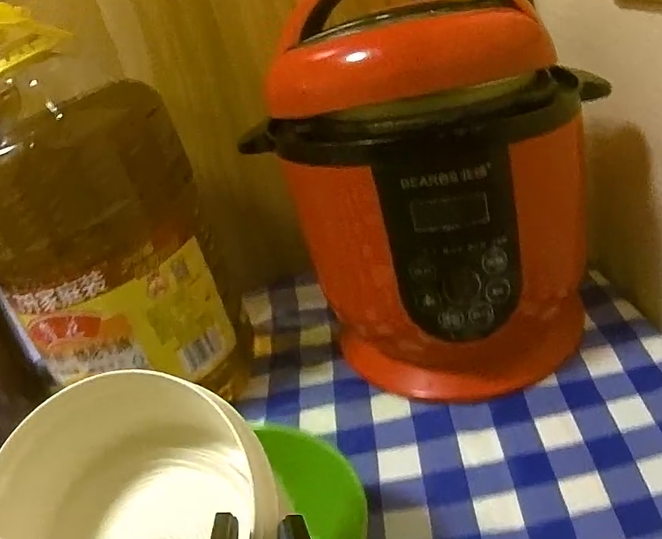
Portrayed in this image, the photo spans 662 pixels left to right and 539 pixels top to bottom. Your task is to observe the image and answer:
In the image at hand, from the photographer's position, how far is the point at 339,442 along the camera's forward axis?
0.393 m

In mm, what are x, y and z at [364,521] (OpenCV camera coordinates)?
(16, 107, 232)

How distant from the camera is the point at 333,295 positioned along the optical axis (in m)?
0.422

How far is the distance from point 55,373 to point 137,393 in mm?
273

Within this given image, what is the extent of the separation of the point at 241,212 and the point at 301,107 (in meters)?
0.224

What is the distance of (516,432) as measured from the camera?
0.362m

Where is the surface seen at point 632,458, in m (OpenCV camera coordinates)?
(0.195, 0.108, 0.318)

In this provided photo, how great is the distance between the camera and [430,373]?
1.336 ft

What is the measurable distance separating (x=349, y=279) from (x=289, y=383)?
0.124 metres

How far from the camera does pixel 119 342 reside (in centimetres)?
38.0

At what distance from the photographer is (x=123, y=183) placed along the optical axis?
14.27 inches

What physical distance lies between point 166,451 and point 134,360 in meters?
0.216

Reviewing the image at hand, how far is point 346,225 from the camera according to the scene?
35.8 cm

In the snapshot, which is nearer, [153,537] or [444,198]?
[153,537]

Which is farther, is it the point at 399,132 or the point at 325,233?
the point at 325,233

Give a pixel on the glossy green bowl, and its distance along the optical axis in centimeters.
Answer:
[321, 482], 28.0 centimeters

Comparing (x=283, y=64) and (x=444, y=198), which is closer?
(x=444, y=198)

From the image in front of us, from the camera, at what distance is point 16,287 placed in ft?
1.193
